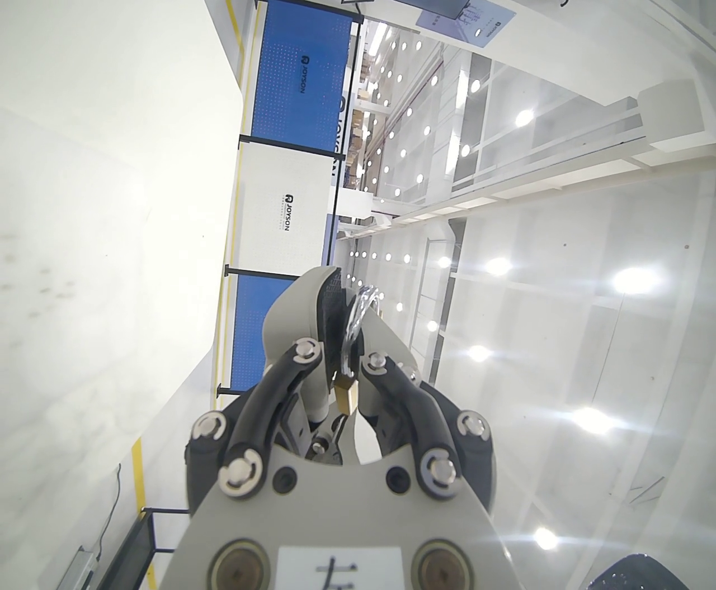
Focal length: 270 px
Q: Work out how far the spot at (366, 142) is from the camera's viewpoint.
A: 976.3 cm
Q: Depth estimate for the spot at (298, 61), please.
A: 270.4 cm
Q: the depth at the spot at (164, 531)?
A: 207.1 cm
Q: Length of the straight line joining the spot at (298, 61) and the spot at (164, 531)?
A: 463.1 cm
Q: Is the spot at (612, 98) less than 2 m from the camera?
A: no
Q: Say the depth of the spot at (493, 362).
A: 654.7 cm
